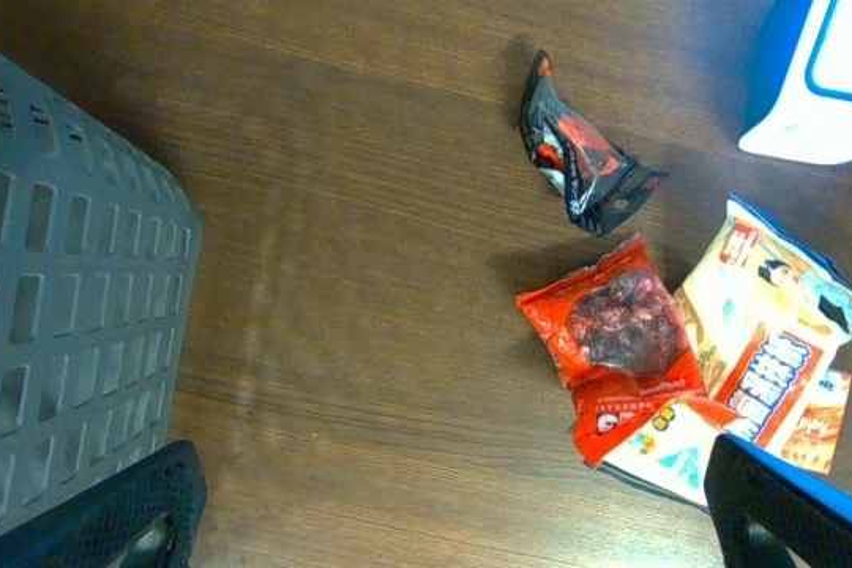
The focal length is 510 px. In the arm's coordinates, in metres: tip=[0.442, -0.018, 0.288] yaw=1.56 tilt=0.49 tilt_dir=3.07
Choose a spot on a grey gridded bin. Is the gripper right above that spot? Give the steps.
Grey gridded bin: pixel (76, 226)
Going straight down, the gripper lands at: (443, 340)
Offset right in the image ~ -0.161 m
Offset up in the image ~ 0.060 m
Image right, in the arm's axes = (cos(yaw), sin(yaw)) = (cos(1.56), sin(1.56)) = (0.011, 1.000)
Image up, in the arm's axes = (-sin(yaw), cos(yaw)) = (-1.000, 0.011)
Move = offset right * image right + offset up * image up = -0.161 * (0.011, 1.000) + 0.060 * (-1.000, 0.011) = (-0.062, -0.160) m
Goal = tip + move = (0.442, -0.018) + (-0.062, -0.160) = (0.380, -0.178) m
Distance to move = sqrt((-0.062)**2 + (-0.160)**2) = 0.172 m
Lined up (within 0.02 m)? 0.172 >= 0.02, so no
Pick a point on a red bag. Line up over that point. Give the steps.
Red bag: pixel (606, 316)
Going straight down, the gripper lands at: (443, 340)
Offset right in the image ~ 0.113 m
Offset up in the image ~ 0.020 m
Image right, in the arm's axes = (cos(yaw), sin(yaw)) = (cos(1.56), sin(1.56)) = (0.011, 1.000)
Image up, in the arm's axes = (-sin(yaw), cos(yaw)) = (-1.000, 0.011)
Move = offset right * image right + offset up * image up = 0.113 * (0.011, 1.000) + 0.020 * (-1.000, 0.011) = (-0.019, 0.113) m
Goal = tip + move = (0.442, -0.018) + (-0.019, 0.113) = (0.423, 0.095) m
Distance to move = sqrt((-0.019)**2 + 0.113**2) = 0.115 m
Lined up already (within 0.02 m)? 0.115 >= 0.02, so no
